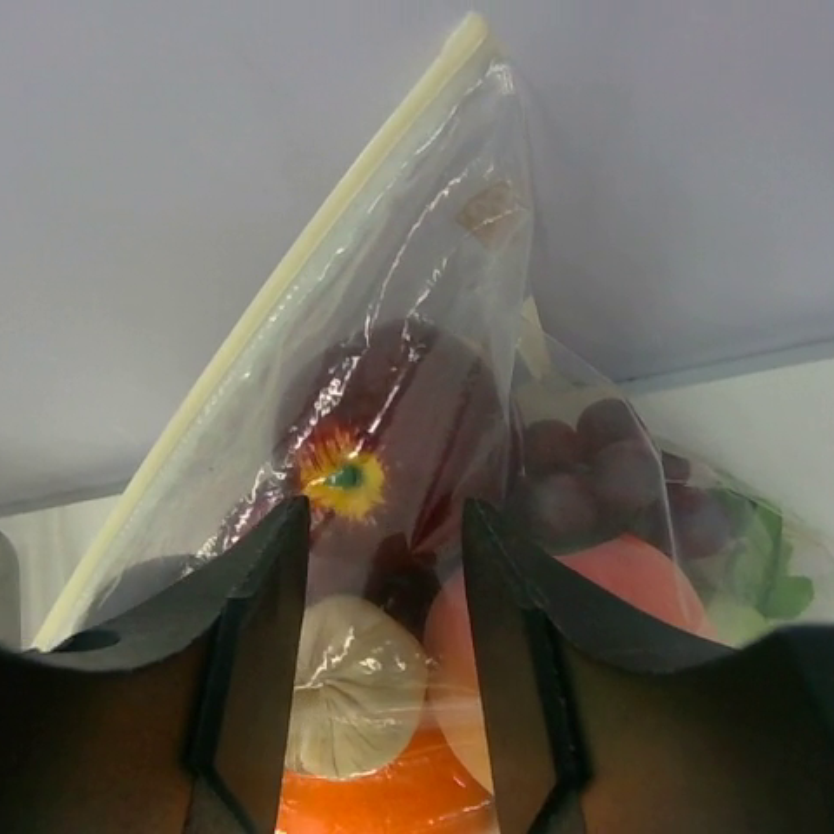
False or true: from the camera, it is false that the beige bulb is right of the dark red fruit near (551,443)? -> true
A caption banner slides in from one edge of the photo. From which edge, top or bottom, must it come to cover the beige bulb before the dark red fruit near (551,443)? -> bottom
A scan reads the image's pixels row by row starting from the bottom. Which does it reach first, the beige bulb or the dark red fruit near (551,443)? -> the beige bulb
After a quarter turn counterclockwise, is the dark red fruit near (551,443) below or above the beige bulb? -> above
